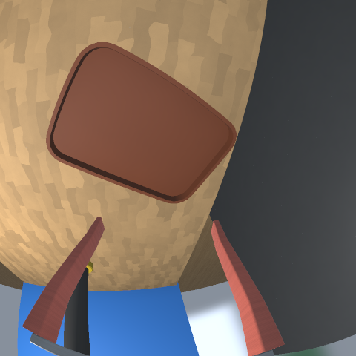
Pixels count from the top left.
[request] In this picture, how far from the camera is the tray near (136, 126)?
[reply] 23.2 centimetres
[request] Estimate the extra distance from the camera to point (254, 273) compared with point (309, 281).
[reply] 28.5 centimetres
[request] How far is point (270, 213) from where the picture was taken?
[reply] 61.3 centimetres
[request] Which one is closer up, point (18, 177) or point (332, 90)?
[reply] Point (18, 177)
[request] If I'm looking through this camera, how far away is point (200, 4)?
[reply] 14.3 centimetres
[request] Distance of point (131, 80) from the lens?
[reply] 19.2 centimetres
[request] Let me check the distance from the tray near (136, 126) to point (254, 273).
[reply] 80.6 centimetres
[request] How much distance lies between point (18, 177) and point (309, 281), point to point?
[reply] 83.8 centimetres
